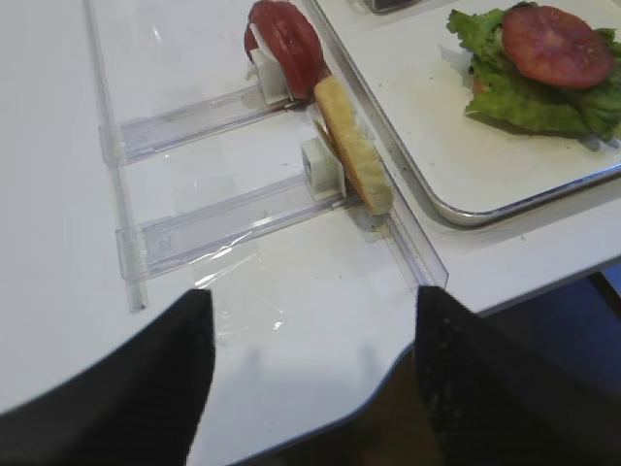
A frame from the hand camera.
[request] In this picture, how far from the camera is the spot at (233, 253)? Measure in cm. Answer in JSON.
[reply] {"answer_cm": 31.3}
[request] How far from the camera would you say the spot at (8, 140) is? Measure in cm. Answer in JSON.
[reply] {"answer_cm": 38.7}
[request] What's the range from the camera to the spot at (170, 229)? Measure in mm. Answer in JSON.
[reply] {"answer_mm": 328}
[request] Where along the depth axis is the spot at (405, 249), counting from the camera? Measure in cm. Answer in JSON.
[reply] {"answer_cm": 30.4}
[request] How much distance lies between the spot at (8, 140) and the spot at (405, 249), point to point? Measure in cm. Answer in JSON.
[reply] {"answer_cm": 32.6}
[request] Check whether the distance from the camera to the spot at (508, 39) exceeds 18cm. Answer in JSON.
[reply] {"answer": true}
